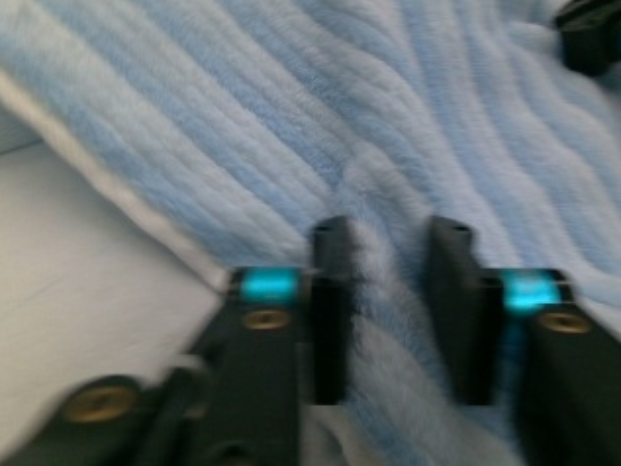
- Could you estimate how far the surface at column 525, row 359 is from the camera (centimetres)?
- 6.6 centimetres
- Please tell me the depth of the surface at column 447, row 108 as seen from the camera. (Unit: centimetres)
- 14.4 centimetres
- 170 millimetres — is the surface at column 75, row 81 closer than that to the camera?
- yes
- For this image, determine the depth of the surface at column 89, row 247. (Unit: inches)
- 4.5 inches
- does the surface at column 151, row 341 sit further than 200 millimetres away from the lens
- no
